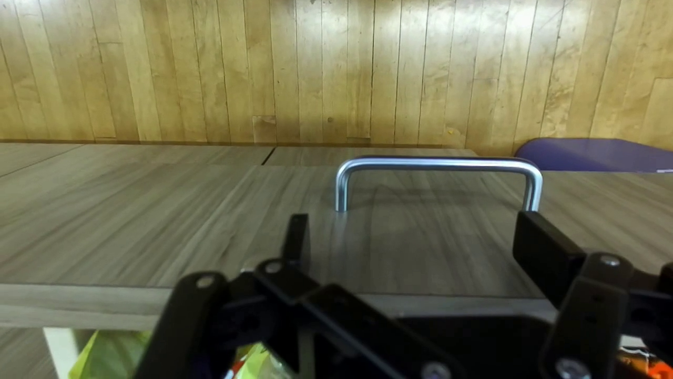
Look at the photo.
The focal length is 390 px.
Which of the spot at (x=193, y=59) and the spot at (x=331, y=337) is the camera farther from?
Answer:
spot at (x=193, y=59)
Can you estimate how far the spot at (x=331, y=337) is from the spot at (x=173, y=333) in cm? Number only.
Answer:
3.7
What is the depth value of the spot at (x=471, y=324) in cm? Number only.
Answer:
9.4
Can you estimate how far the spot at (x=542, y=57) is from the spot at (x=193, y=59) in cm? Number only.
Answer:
76.3
